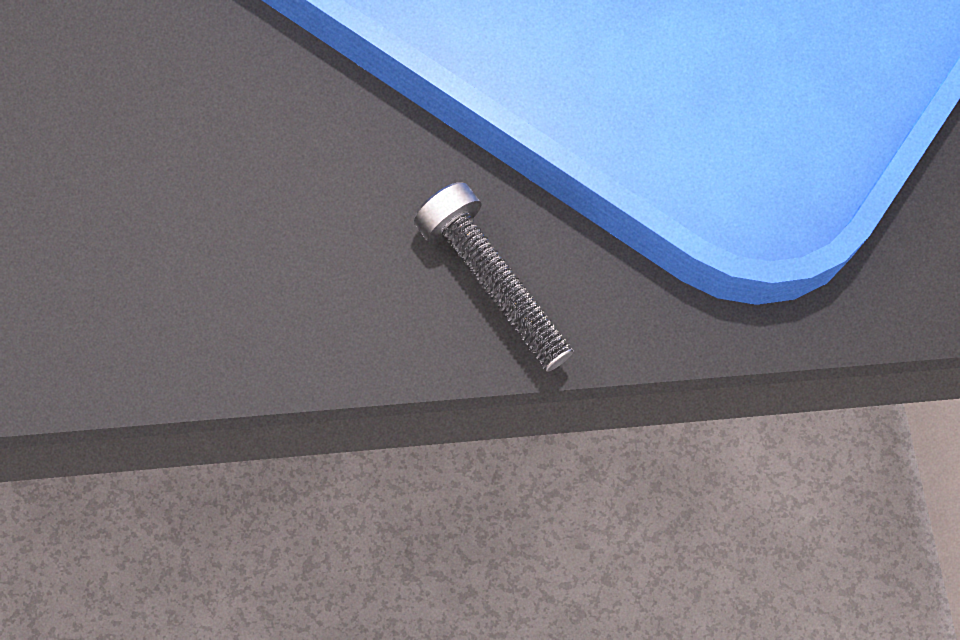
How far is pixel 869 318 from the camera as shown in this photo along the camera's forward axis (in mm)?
379

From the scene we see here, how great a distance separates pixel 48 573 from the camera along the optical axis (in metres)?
0.934

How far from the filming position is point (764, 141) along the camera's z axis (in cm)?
38.9

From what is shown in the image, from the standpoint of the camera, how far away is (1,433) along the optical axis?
1.136 ft

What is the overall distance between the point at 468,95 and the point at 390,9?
0.116 ft

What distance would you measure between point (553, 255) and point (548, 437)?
2.059 ft

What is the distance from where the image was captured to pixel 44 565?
3.068 feet

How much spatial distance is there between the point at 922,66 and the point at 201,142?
0.179 metres

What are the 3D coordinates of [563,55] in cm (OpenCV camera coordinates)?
(2.0, -6.5, 39.2)

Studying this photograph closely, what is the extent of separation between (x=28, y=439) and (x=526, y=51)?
0.488 feet

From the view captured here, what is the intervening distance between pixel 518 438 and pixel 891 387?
0.614 metres

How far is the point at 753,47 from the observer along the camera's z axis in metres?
0.399

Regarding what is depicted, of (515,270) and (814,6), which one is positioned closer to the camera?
(515,270)

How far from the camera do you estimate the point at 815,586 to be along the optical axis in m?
0.981

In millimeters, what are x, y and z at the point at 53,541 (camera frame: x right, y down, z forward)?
(-250, 130, 941)

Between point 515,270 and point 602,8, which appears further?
point 602,8

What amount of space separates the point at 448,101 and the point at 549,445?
0.635 meters

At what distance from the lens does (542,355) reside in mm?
357

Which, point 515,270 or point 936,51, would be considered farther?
point 936,51

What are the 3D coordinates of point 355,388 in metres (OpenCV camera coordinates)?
(-0.028, 0.015, 0.359)

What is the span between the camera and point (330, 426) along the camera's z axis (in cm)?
36.1
